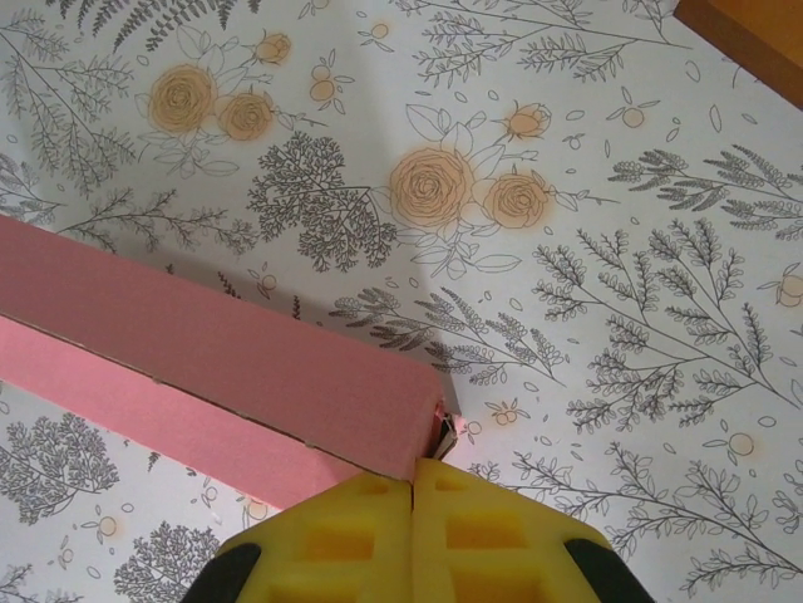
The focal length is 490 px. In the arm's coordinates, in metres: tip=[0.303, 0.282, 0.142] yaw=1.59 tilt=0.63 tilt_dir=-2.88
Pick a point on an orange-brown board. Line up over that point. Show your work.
Orange-brown board: pixel (759, 32)
Spot straight below the gripper: (459, 429)
Gap right in the image ~ 0.132 m
Gap up in the image ~ 0.161 m
Image right, in the arm's axes = (cos(yaw), sin(yaw)) = (cos(1.59), sin(1.59)) = (-0.019, 1.000)
Image up, in the arm's axes = (-sin(yaw), cos(yaw)) = (-1.000, -0.019)
Move = gap right * image right + gap up * image up = 0.132 * (-0.019, 1.000) + 0.161 * (-1.000, -0.019) = (-0.164, 0.129) m
New position = tip + move = (0.303, 0.282) + (-0.164, 0.129) = (0.139, 0.411) m
Distance to move = sqrt((-0.164)**2 + 0.129**2) = 0.209 m
Already lined up (within 0.02 m)? 0.209 >= 0.02, so no
